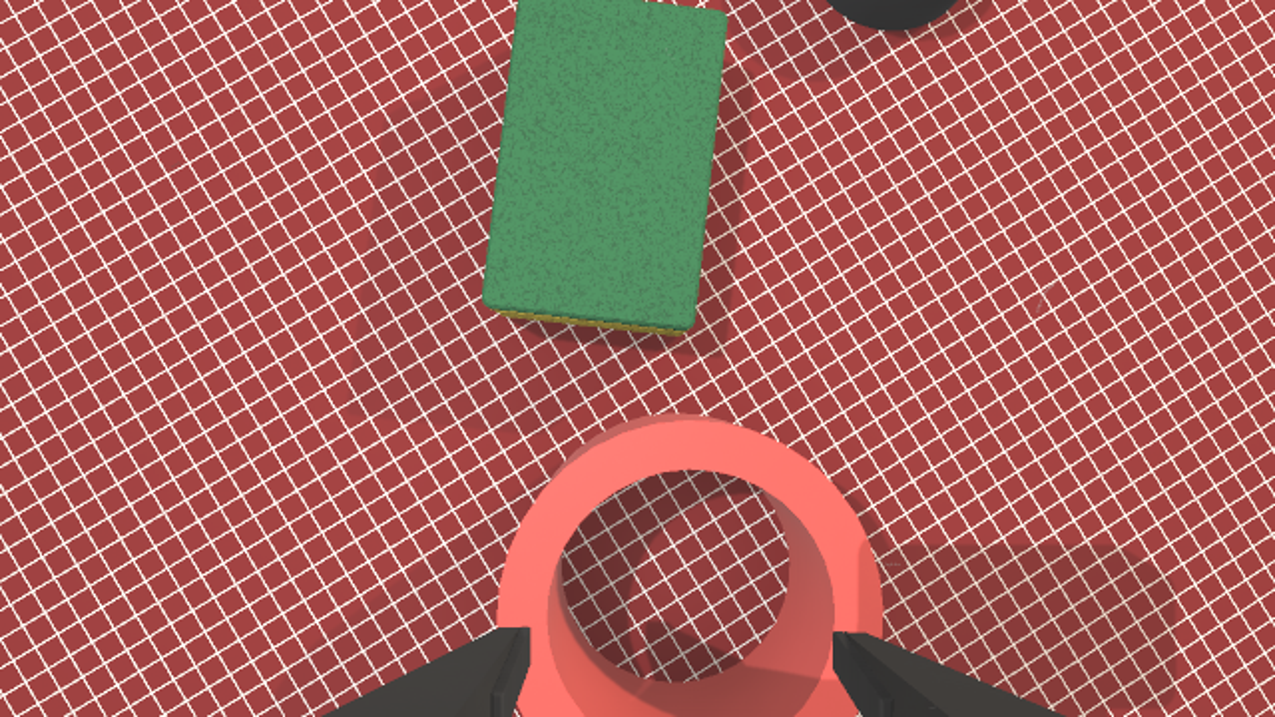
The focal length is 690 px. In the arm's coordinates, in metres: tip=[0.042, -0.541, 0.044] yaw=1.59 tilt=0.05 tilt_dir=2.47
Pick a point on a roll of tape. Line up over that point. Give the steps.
Roll of tape: pixel (801, 622)
Where the gripper would land: (659, 559)
Gap right in the image ≈ 0.042 m
Gap up in the image ≈ -0.014 m
Image right, in the arm's axes = (cos(yaw), sin(yaw)) = (cos(1.59), sin(1.59)) = (-0.019, 1.000)
Image up, in the arm's axes = (-sin(yaw), cos(yaw)) = (-1.000, -0.019)
Move = gap right · image right + gap up · image up = 0.042 · (-0.019, 1.000) + (-0.014) · (-1.000, -0.019) = (0.013, 0.042) m
Goal = tip + move = (0.042, -0.541) + (0.013, 0.042) = (0.055, -0.499) m
Length of the move = √(0.013² + 0.042²) = 0.044 m
Lined up before moving (within 0.02 m)? 0.044 ≥ 0.02, so no
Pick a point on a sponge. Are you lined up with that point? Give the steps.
Sponge: pixel (606, 164)
Where the gripper would land: (659, 559)
Gap right in the image ≈ -0.019 m
Gap up in the image ≈ 0.123 m
Image right, in the arm's axes = (cos(yaw), sin(yaw)) = (cos(1.59), sin(1.59)) = (-0.019, 1.000)
Image up, in the arm's axes = (-sin(yaw), cos(yaw)) = (-1.000, -0.019)
Move = gap right · image right + gap up · image up = -0.019 · (-0.019, 1.000) + 0.123 · (-1.000, -0.019) = (-0.123, -0.021) m
Goal = tip + move = (0.042, -0.541) + (-0.123, -0.021) = (-0.081, -0.562) m
Length of the move = √((-0.123)² + (-0.021)²) = 0.125 m
Lined up (within 0.02 m)? 0.125 ≥ 0.02, so no
